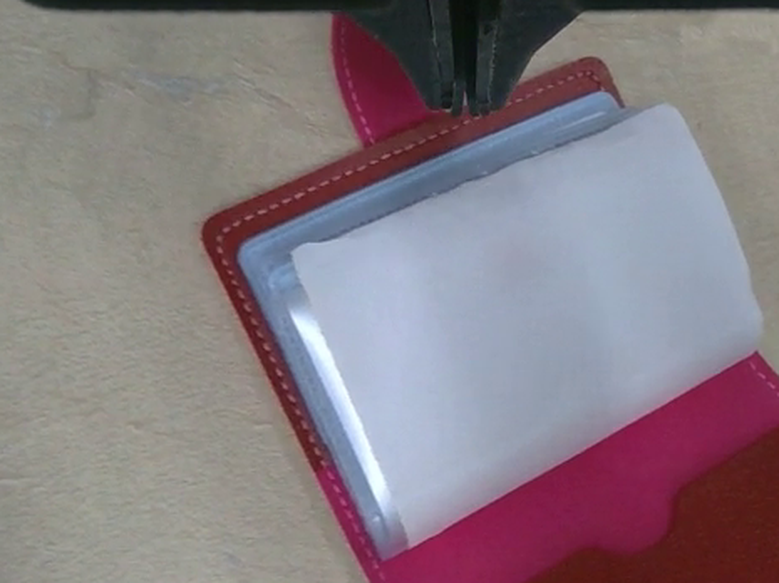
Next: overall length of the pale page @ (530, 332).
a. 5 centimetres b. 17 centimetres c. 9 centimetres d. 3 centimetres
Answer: c
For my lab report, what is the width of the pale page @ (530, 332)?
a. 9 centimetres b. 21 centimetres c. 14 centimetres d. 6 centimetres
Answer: d
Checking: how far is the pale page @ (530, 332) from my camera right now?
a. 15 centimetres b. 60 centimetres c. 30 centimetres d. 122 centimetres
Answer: a
